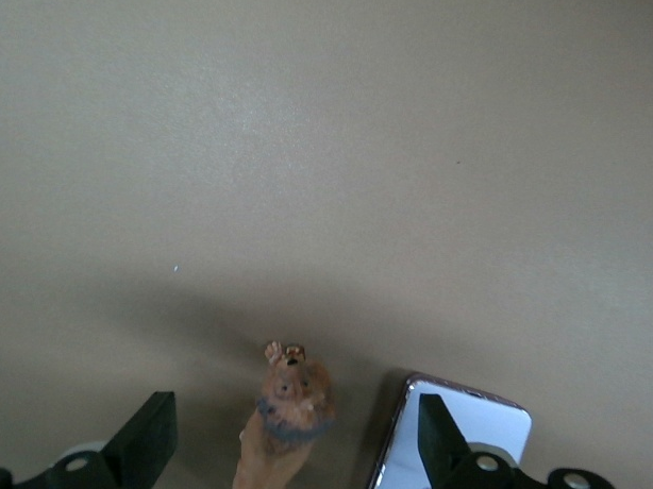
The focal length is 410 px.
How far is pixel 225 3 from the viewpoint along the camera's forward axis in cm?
21.2

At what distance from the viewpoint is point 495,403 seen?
0.759 feet

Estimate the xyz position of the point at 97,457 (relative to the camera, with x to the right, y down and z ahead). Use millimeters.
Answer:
(-60, 56, 106)

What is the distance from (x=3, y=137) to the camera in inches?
8.06

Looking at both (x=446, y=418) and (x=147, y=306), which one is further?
(x=147, y=306)

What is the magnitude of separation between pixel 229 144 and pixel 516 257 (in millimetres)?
173

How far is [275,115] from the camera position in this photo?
0.716 ft

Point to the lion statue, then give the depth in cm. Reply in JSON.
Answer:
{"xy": [292, 401], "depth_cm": 16.5}

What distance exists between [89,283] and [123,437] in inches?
4.80

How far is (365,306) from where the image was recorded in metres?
0.23

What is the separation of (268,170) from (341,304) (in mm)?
83

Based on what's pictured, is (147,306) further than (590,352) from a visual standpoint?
No

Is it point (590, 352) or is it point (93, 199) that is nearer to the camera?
point (93, 199)

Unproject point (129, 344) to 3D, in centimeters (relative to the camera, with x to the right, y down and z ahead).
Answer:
(-10.5, 5.3, 21.7)

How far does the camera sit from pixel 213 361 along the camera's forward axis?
222 mm

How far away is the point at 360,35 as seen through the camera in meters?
0.22

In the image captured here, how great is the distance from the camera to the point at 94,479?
0.10 meters

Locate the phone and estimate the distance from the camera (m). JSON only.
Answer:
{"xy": [502, 430], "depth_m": 0.232}

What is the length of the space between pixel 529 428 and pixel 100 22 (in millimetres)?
318
